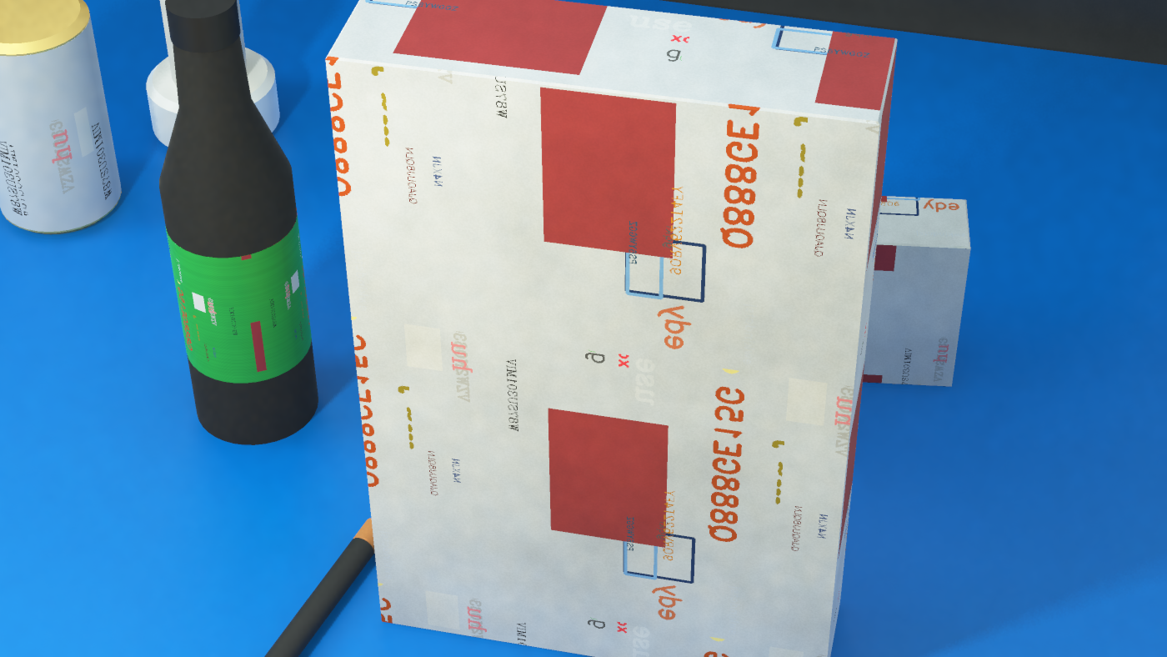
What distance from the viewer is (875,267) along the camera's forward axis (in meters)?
1.020

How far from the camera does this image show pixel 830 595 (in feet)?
2.869

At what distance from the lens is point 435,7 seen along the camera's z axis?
0.783m

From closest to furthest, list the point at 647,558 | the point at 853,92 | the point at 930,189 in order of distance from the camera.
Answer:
1. the point at 853,92
2. the point at 647,558
3. the point at 930,189

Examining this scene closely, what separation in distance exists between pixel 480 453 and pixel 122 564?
0.209m

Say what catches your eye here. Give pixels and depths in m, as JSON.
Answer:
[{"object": "box", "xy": [609, 318], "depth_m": 0.806}]

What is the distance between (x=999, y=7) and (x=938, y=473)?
41.5 cm

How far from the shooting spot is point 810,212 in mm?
754

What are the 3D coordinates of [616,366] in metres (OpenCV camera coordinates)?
(0.013, 0.015, 0.821)

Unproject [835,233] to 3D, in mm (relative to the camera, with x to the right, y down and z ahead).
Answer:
(89, -33, 758)

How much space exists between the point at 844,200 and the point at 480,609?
280 millimetres

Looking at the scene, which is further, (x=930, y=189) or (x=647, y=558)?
(x=930, y=189)

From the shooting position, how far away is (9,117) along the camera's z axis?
1113mm

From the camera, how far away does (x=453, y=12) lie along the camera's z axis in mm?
780

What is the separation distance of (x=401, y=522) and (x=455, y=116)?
0.214 metres

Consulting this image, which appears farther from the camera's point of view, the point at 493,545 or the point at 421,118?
the point at 493,545

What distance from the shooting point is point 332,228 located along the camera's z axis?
3.833ft

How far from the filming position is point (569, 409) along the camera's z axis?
84.1cm
